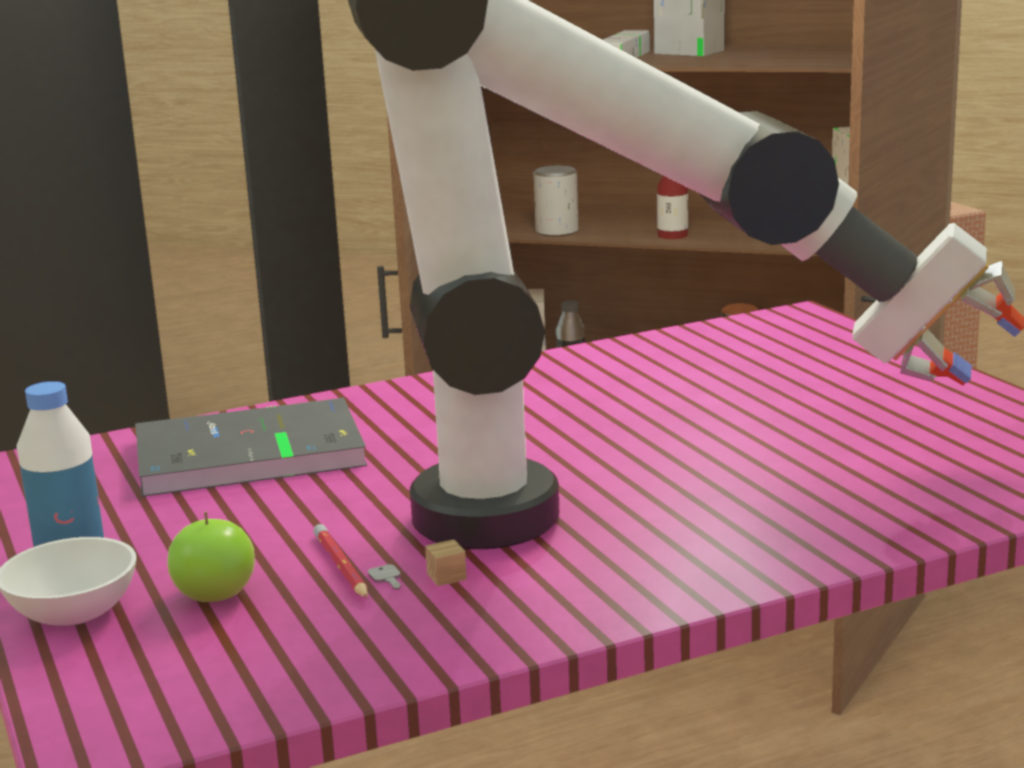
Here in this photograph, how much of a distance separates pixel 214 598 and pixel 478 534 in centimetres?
21.3

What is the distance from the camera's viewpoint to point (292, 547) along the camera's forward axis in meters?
1.240

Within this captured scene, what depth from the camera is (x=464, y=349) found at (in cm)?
116.9

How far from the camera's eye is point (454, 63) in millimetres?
1117

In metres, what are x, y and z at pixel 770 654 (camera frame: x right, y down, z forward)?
(0.411, 0.430, 2.423)

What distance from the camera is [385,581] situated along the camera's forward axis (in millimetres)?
1174

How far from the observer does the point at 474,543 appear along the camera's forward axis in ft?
3.987

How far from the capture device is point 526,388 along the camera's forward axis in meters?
1.576

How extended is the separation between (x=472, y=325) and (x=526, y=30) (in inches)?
8.82

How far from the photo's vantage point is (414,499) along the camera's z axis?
4.076ft

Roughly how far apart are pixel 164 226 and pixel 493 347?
4169 millimetres

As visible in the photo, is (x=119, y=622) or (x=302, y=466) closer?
(x=119, y=622)

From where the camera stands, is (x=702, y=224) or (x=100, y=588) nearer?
(x=100, y=588)

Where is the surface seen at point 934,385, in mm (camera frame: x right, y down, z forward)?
(425, 2, 1532)

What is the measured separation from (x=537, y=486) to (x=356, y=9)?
410 mm

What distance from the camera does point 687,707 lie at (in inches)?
90.03

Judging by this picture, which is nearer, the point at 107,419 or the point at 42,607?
the point at 42,607
